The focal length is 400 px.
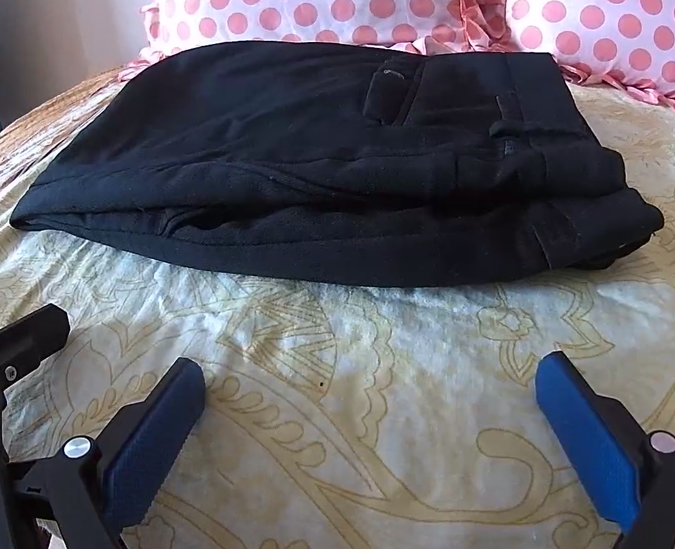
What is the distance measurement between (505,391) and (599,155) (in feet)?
0.313

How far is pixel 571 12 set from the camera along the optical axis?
312 mm

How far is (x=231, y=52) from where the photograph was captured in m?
0.283

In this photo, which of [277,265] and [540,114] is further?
[540,114]

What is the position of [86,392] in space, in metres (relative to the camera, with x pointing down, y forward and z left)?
(0.043, 0.117, 0.090)

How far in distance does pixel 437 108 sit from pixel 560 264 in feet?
0.376

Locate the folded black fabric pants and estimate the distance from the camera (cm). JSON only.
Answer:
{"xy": [321, 169], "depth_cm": 13.7}

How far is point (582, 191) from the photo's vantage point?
0.124 meters

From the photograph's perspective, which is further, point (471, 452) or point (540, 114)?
point (540, 114)

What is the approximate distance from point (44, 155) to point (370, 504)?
390mm

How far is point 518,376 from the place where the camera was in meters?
0.113

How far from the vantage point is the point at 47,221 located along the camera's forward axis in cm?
18.3

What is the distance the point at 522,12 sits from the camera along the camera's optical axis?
353 millimetres

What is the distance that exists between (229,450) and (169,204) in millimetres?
98

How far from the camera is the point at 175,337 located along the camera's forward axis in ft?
0.439

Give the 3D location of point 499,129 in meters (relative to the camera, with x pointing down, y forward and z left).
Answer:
(-0.069, 0.172, -0.078)

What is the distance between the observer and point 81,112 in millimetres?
384

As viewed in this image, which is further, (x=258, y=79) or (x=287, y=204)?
(x=258, y=79)
